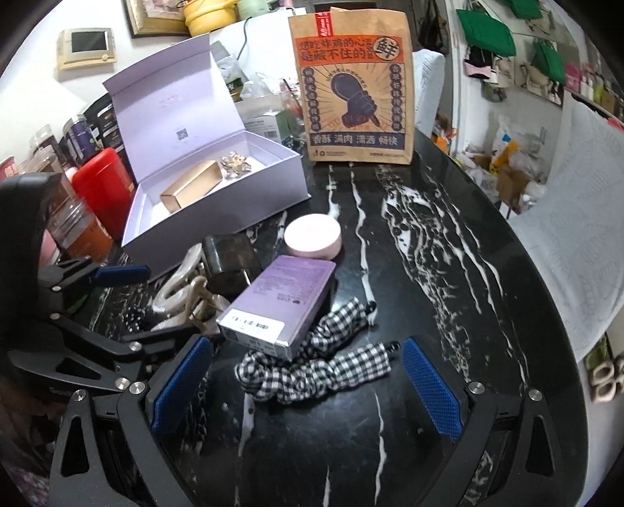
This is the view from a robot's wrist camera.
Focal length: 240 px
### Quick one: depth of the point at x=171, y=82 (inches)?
11.9 inches

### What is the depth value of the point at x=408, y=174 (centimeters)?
28.8 centimeters

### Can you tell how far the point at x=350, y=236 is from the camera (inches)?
8.9 inches

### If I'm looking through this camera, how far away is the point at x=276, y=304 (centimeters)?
14.9 centimeters

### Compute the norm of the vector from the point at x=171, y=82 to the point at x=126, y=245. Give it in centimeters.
35.5 centimeters

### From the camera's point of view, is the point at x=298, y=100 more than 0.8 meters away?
no

